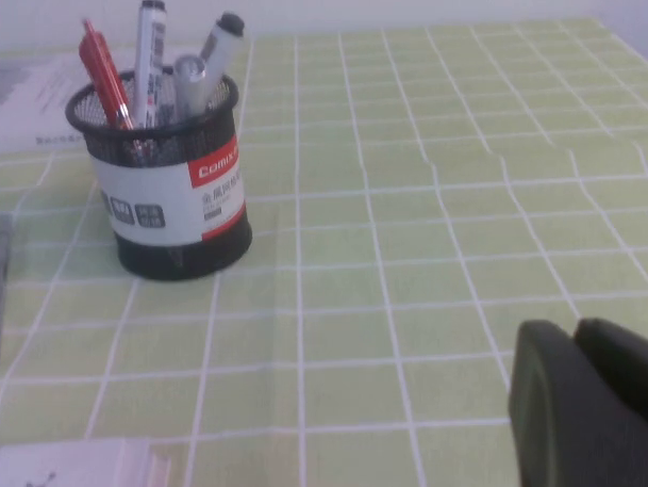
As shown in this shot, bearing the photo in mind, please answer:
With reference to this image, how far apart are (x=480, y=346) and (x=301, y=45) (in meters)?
0.47

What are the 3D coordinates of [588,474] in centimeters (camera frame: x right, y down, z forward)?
(2.7, 2.4, 6.6)

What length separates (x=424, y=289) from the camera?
35.3 cm

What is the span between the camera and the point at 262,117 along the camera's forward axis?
0.55 metres

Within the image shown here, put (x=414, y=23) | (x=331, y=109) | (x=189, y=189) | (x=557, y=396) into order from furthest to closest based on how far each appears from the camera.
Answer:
(x=414, y=23) > (x=331, y=109) > (x=189, y=189) > (x=557, y=396)

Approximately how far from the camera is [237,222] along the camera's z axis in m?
0.37

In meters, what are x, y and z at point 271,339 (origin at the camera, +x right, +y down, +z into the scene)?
(-0.027, 0.049, 0.328)

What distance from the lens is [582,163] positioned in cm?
45.6

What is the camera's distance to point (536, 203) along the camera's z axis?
0.42 meters

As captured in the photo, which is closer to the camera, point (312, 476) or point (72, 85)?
point (312, 476)

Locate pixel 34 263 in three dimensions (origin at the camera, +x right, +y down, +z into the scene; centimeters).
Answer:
(-17.5, 1.2, 38.9)

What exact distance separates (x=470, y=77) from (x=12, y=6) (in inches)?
19.29

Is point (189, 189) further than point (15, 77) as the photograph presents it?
No

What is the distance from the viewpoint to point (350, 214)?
16.38 inches

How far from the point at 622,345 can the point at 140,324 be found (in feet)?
0.92

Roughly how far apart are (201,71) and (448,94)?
11.38 inches

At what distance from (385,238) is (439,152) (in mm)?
118

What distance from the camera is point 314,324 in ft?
1.10

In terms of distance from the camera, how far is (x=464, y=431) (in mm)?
277

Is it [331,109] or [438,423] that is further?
[331,109]

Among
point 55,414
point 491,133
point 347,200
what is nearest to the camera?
point 55,414

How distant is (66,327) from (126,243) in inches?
2.14

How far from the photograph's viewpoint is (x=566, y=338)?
105 mm
